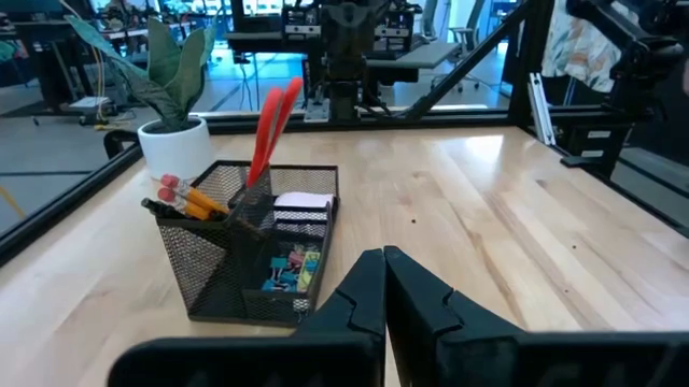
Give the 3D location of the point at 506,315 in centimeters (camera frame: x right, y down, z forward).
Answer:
(13.3, 9.9, 28.9)

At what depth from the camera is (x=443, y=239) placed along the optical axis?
0.385m

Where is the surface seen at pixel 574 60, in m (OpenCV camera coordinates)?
(2.245, -1.354, 3.412)

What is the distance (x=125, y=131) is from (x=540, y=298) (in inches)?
27.20

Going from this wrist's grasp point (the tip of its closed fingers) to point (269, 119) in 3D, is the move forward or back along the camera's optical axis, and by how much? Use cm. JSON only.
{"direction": "forward", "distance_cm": 15.8}

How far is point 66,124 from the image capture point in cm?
380.5

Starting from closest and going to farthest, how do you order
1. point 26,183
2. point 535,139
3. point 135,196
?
1. point 135,196
2. point 535,139
3. point 26,183

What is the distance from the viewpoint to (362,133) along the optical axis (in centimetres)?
70.1

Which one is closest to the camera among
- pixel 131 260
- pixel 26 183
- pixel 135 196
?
pixel 131 260

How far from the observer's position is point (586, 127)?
0.720 metres

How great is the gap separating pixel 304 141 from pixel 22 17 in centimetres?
460.7

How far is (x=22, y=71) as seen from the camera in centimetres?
428.9

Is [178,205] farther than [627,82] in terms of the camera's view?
No

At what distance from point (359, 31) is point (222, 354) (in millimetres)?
473

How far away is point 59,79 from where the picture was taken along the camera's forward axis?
392.2cm

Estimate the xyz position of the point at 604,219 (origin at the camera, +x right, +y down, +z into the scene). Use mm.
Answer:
(305, 27, 409)

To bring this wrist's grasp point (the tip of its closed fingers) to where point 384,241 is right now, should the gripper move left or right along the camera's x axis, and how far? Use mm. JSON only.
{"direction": "right", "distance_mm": 31}

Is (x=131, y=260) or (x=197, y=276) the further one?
(x=131, y=260)

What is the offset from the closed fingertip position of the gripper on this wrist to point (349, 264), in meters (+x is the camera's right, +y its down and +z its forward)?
(-0.008, 0.049, 0.244)

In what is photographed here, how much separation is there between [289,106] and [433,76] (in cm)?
91.2

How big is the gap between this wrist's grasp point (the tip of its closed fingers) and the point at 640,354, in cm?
7.7

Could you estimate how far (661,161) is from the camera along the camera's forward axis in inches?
111.57

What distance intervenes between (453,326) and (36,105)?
5.714m

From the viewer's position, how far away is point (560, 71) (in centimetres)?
357.3

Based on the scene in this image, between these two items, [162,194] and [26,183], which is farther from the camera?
[26,183]

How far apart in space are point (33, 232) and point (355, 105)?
543 mm

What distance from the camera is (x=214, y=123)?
72.9 centimetres
